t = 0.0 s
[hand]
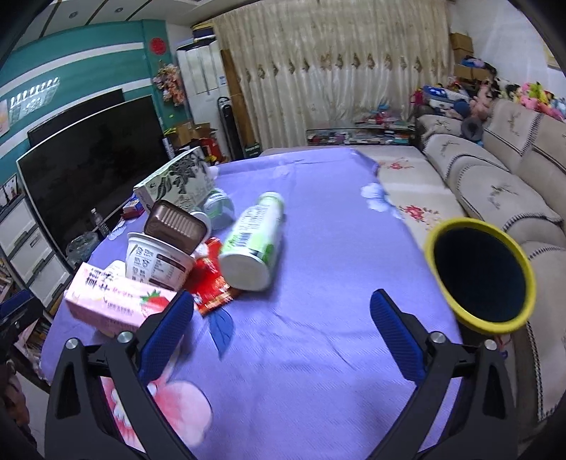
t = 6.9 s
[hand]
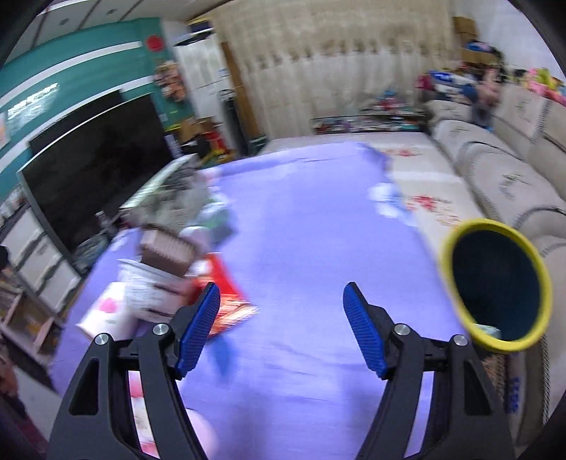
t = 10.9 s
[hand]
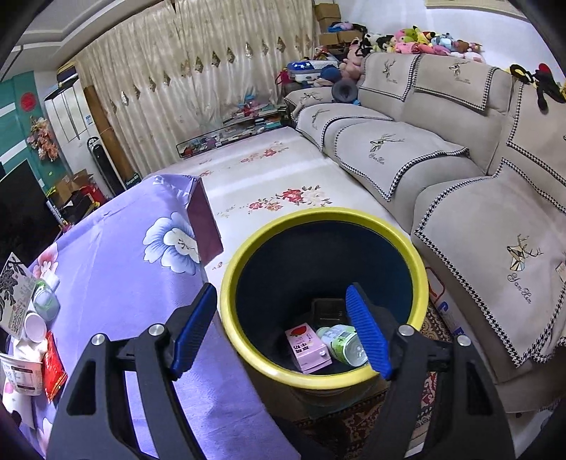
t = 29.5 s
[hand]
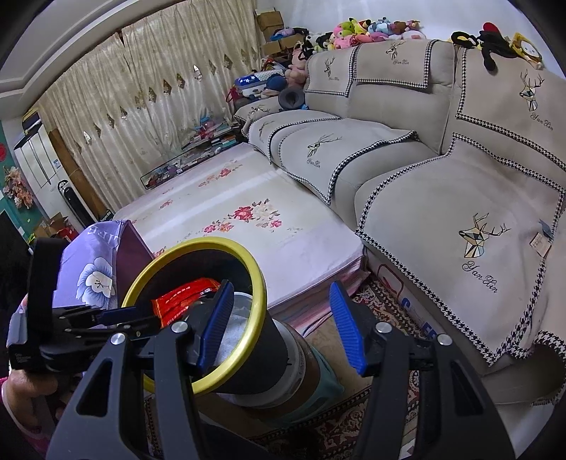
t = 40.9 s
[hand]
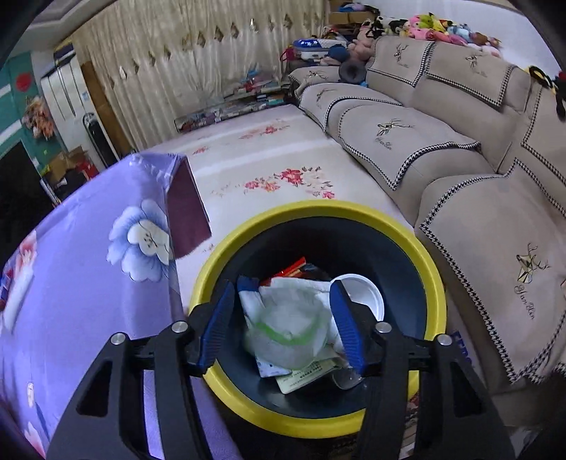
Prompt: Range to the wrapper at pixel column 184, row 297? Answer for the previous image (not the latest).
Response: 28 cm

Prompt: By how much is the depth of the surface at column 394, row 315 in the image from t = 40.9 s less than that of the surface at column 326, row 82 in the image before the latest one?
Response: 117 cm

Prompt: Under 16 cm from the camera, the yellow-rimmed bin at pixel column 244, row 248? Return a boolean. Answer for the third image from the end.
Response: False

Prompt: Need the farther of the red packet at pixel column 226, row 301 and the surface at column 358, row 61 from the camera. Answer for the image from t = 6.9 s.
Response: The surface at column 358, row 61

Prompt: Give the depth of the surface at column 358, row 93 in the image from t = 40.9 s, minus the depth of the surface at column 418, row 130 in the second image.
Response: -62 cm

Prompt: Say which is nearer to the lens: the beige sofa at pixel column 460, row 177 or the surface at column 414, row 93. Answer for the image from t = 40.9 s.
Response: The beige sofa at pixel column 460, row 177

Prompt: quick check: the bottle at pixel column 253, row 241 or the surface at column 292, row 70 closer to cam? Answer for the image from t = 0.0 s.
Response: The bottle at pixel column 253, row 241

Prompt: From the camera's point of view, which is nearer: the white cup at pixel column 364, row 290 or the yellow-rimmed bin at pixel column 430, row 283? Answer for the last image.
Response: The yellow-rimmed bin

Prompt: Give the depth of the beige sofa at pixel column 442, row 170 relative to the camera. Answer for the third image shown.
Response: 67 cm

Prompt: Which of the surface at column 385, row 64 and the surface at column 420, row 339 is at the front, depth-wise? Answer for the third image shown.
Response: The surface at column 420, row 339

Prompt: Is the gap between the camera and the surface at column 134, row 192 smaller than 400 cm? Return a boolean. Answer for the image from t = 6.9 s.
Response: True

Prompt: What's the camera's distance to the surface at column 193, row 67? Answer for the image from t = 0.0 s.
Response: 187 cm

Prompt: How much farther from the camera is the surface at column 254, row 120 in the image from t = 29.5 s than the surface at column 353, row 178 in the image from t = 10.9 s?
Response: 52 cm

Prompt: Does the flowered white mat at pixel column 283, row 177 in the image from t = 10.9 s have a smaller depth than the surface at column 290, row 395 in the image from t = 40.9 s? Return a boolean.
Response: False

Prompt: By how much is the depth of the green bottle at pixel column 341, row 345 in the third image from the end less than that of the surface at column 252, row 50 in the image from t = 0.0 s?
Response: 180 cm

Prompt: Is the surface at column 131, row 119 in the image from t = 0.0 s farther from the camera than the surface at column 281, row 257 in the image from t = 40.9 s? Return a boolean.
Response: True

